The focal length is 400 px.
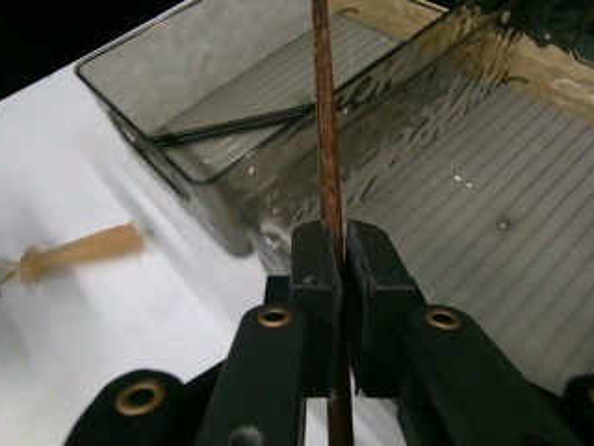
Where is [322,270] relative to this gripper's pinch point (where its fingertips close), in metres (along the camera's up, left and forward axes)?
(-0.003, 0.003, -0.033)

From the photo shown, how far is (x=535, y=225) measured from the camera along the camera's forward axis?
9.52 inches

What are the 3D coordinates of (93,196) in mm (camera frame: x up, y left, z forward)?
(20, 154, 303)

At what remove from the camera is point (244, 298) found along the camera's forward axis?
0.240m

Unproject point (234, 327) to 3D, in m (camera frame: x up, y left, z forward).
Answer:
(-0.060, 0.036, 0.231)

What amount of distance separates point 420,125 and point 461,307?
0.380 ft

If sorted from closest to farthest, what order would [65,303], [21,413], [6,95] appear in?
[21,413]
[65,303]
[6,95]

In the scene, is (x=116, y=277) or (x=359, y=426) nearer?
(x=359, y=426)

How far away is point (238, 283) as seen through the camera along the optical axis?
24.6cm

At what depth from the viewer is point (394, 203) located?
0.263 metres

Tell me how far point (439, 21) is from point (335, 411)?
9.49 inches

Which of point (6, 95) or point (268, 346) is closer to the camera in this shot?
point (268, 346)

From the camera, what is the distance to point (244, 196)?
21.1 centimetres

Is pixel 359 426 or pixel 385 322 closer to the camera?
pixel 385 322

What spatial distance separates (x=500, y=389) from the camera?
54 millimetres

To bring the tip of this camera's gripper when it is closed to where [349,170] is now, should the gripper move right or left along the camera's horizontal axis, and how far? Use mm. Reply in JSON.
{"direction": "right", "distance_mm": 22}

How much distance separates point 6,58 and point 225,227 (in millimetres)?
370

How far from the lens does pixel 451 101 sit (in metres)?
0.269

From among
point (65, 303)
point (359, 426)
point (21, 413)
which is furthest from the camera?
point (65, 303)

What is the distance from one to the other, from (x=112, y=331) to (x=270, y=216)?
12.5cm

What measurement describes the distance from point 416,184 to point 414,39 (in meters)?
0.089

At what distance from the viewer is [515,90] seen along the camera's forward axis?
308 mm

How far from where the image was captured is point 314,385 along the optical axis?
0.250ft

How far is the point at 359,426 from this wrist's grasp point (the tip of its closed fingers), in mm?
125

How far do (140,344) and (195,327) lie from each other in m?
0.034

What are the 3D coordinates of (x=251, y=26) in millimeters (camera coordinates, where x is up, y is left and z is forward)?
(165, 38, 338)

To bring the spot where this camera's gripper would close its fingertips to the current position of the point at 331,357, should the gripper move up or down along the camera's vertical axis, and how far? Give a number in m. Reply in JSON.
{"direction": "down", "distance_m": 0.019}
